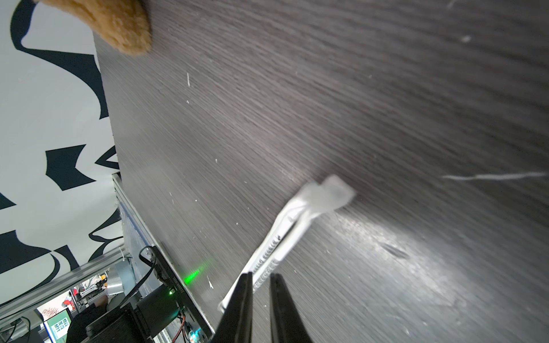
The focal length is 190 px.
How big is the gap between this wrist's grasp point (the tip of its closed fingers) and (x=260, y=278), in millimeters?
88

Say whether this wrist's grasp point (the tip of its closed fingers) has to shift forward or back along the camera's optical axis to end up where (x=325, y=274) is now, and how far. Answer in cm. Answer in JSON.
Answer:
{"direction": "forward", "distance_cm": 3.1}

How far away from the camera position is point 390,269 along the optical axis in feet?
0.320

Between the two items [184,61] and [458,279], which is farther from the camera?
[184,61]

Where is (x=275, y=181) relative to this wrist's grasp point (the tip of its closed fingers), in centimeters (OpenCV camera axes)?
(0.7, -4.5, 3.5)

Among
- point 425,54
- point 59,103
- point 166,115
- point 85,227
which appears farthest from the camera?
point 85,227

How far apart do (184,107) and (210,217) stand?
10.7 centimetres

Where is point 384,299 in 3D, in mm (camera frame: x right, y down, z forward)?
(66, 65, 105)

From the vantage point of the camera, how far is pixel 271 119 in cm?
11.7

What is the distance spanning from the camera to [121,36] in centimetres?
16.3

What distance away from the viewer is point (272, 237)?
0.146m

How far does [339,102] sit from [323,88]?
1.0 cm

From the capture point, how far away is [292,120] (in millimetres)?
108

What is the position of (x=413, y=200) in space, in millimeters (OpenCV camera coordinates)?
(64, 11, 82)

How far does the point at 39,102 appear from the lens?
32.2 centimetres

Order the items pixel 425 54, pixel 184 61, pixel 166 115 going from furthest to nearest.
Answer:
pixel 166 115
pixel 184 61
pixel 425 54

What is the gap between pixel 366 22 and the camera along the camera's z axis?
75mm

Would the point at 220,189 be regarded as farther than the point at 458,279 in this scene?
Yes

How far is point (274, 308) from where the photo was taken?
72 millimetres

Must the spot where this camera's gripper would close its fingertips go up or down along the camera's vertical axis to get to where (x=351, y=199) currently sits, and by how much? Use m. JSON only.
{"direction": "up", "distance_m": 0.038}

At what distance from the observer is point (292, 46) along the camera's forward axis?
96 mm

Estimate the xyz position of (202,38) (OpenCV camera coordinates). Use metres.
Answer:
(-0.044, -0.088, 0.135)

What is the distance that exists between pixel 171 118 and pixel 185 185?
0.072m

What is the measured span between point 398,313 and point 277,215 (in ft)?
0.273

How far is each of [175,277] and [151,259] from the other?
7.9 centimetres

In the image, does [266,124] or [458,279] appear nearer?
[458,279]

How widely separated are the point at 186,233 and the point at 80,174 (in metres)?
0.355
